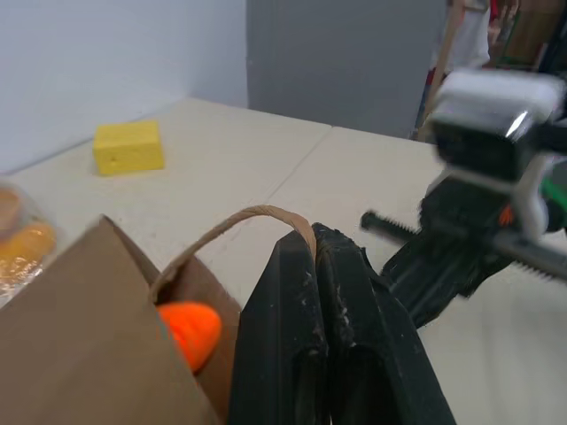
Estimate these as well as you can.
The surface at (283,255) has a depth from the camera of 76 mm.
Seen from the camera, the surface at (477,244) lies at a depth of 164 mm.
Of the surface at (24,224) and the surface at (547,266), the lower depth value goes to the surface at (547,266).
